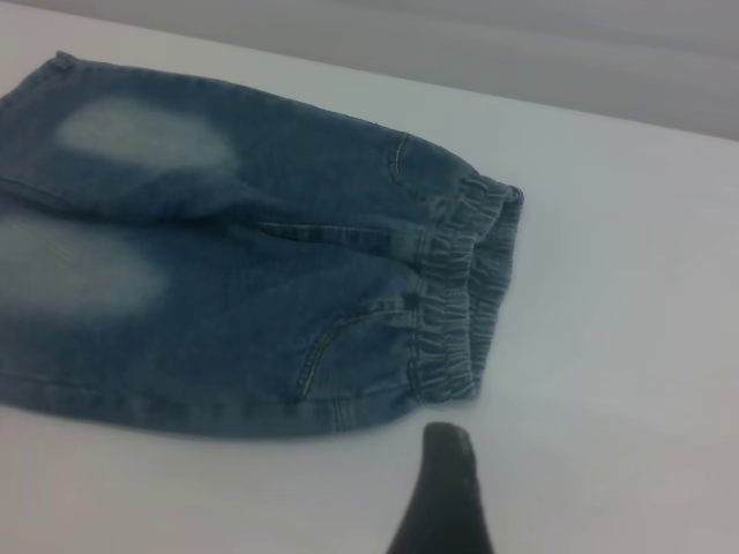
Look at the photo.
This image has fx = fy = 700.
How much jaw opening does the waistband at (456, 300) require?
67 millimeters
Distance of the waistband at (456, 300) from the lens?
525 millimeters
